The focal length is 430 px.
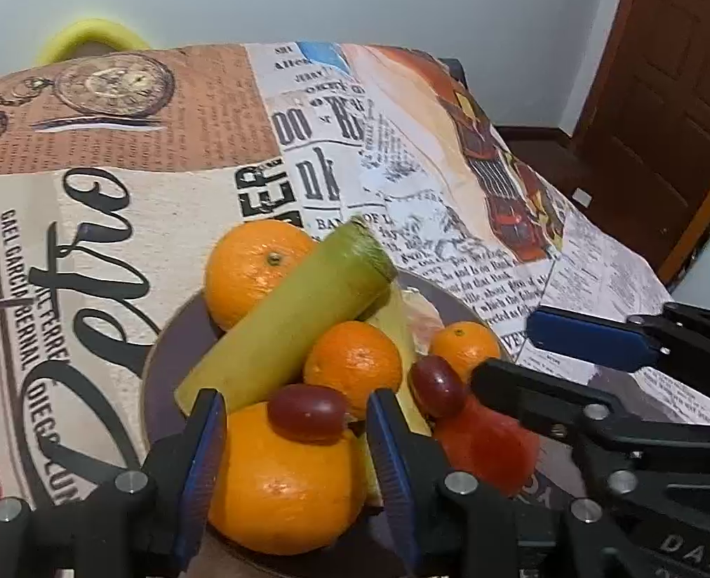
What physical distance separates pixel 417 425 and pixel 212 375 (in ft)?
0.279

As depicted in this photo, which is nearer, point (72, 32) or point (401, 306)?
point (401, 306)

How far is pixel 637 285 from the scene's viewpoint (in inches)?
13.28

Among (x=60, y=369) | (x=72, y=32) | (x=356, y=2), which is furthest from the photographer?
(x=356, y=2)

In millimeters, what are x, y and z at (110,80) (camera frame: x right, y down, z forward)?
(-244, -217, 353)

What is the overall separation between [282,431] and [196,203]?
0.220 metres

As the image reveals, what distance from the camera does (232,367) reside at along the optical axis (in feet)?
0.541

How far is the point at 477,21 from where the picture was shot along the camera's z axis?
1338 millimetres

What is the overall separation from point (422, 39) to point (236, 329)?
147.5 centimetres

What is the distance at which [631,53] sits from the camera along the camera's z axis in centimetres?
146.7

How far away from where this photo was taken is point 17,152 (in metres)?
0.265

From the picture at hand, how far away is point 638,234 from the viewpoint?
5.371 ft

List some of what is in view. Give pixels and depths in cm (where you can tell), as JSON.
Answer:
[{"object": "printed newspaper-style cloth", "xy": [74, 231], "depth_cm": 25.2}, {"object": "red tomato", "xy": [488, 442], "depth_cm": 15.8}, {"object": "dark round plate", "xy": [164, 352], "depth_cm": 19.7}, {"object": "wooden door", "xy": [697, 47]}]

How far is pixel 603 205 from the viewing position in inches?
67.05

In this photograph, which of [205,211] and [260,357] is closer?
[260,357]

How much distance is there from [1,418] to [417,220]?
311mm

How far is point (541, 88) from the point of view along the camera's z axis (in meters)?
1.749

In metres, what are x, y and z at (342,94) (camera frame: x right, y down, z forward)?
(-0.008, -0.198, 0.409)
